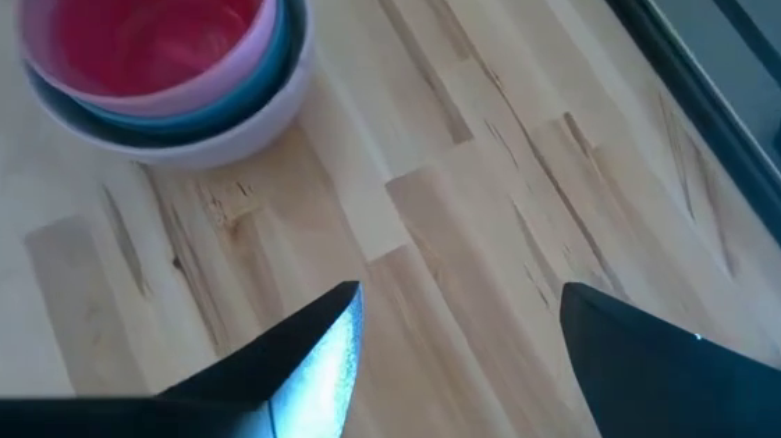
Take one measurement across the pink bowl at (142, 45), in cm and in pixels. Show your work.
True span ≈ 13.9 cm
Edges: (22, 47), (265, 47)
Span in pixels = 265 - 22 = 243 px
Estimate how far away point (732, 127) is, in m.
0.397
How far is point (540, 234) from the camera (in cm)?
37.3
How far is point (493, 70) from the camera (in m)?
0.409
